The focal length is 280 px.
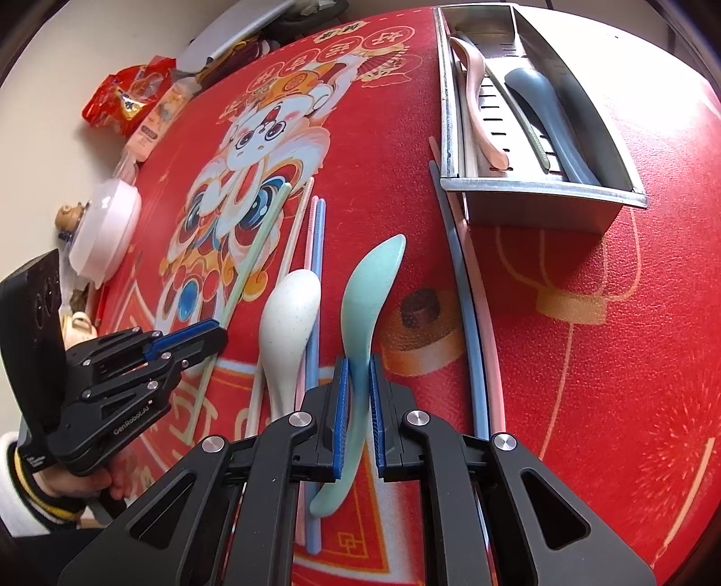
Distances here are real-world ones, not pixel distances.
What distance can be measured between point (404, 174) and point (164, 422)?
29.1 centimetres

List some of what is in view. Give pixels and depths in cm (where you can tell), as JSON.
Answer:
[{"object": "teal spoon", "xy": [365, 297], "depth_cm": 11.9}, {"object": "white spoon", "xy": [288, 325], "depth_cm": 14.1}, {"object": "grey-blue spoon", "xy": [536, 94], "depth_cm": 11.8}, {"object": "pink spoon", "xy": [477, 90], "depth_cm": 13.8}, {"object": "steel caddy", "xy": [540, 198]}, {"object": "white lidded pot", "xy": [105, 230]}]

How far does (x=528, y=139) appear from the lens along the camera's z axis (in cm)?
12.9

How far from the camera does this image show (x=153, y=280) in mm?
272

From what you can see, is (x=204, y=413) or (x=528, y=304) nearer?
(x=528, y=304)

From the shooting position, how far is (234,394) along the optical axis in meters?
0.170

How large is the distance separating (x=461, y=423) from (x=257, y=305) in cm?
14.3

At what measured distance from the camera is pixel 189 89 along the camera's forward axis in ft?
1.760

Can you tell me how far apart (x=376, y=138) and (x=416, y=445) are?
19.4cm

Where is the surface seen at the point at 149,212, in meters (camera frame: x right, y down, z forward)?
(-0.347, -0.147, 0.358)

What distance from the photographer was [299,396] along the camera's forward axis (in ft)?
0.468

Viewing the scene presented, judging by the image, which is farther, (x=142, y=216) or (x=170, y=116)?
(x=170, y=116)

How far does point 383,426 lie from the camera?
2.99 inches

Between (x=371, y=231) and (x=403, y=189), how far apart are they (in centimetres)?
3.3

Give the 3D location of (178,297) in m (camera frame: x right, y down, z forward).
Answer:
(-0.174, -0.002, 0.233)

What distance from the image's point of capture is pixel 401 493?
0.111 meters

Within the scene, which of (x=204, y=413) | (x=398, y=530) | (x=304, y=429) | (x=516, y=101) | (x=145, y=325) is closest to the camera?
(x=304, y=429)

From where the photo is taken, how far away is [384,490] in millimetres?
115
